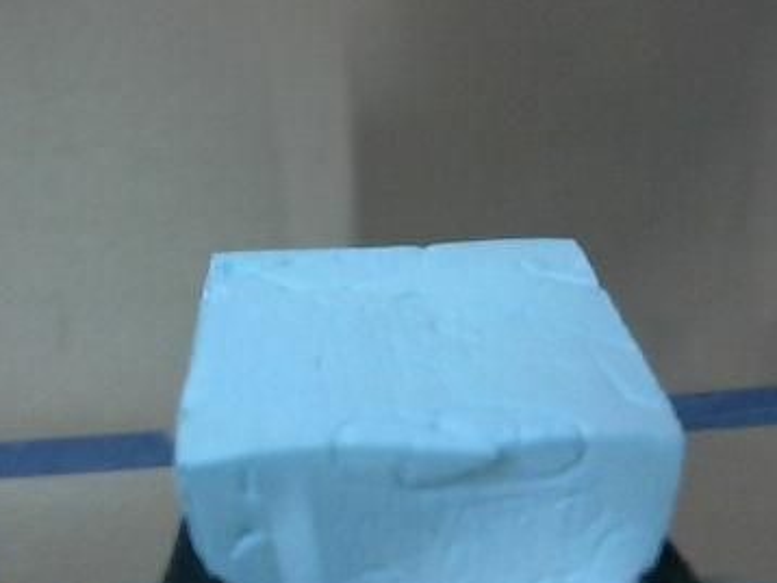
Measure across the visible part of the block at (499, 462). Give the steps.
Physical size ~ 5.7 cm
Edges: (176, 462), (680, 462)
Size in pixels = 680 - 176 = 504 px
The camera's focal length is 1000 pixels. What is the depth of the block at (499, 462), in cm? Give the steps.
Distance = focal length * physical size / size in pixels = 1000 * 5.7 / 504 = 11.3 cm
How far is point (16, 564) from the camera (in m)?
0.243
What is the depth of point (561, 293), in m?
0.144
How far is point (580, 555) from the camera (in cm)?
11.8
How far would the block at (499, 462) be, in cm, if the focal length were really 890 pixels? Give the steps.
Distance = focal length * physical size / size in pixels = 890 * 5.7 / 504 = 10.1 cm
